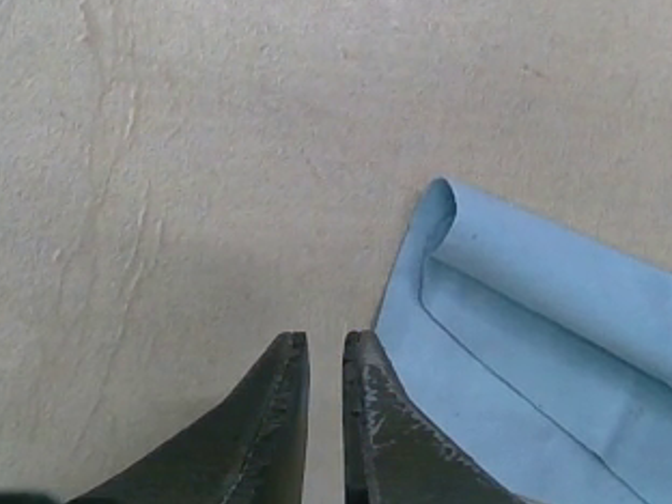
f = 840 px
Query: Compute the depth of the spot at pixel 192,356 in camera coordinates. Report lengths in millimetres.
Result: Somewhere near 170 mm.
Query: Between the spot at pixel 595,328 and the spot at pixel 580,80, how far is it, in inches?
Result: roughly 2.4 in
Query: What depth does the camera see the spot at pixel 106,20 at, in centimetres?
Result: Looks like 16.7 cm.
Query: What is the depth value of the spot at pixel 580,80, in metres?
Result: It's 0.207 m away.
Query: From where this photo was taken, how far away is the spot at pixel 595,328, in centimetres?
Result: Maybe 20.2 cm.
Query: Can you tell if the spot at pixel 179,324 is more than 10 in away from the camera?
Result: No
